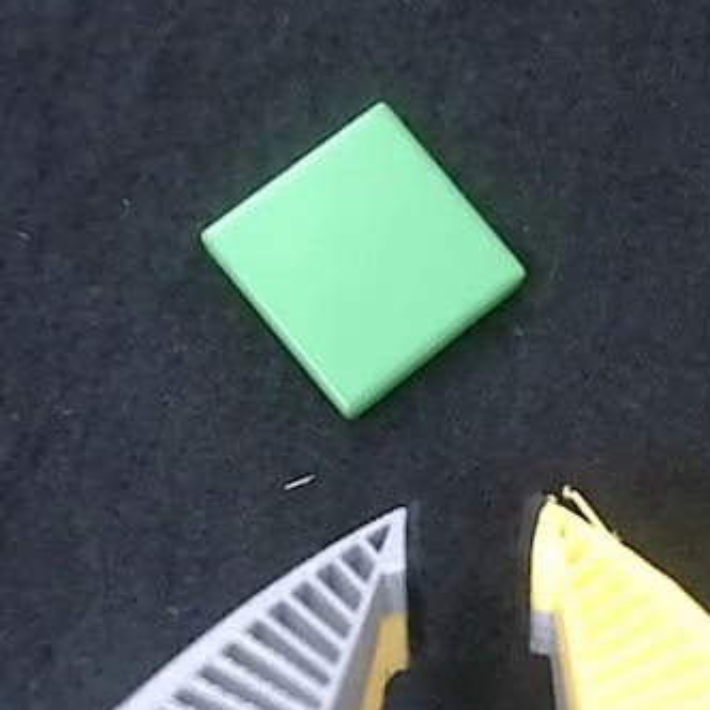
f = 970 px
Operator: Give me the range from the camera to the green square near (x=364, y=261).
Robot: roughly 14.0 cm
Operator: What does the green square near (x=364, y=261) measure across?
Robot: roughly 3.4 cm
